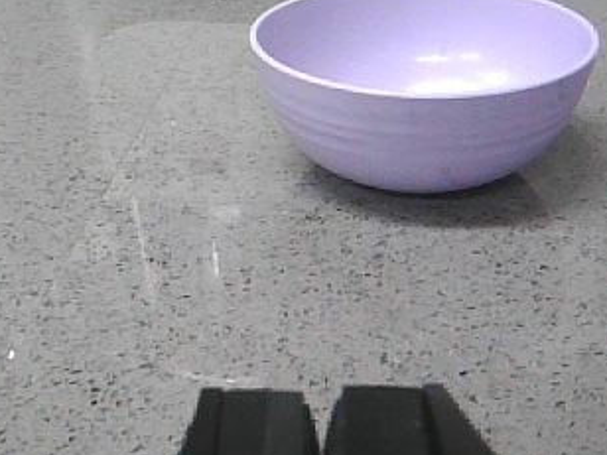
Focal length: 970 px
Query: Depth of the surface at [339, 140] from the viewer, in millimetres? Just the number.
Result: 346
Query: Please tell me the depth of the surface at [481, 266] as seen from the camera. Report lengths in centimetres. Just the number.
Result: 33.7
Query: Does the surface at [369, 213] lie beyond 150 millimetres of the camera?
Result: yes
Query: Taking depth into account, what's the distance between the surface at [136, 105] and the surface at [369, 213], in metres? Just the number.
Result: 0.154
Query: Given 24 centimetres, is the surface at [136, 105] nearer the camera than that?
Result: no
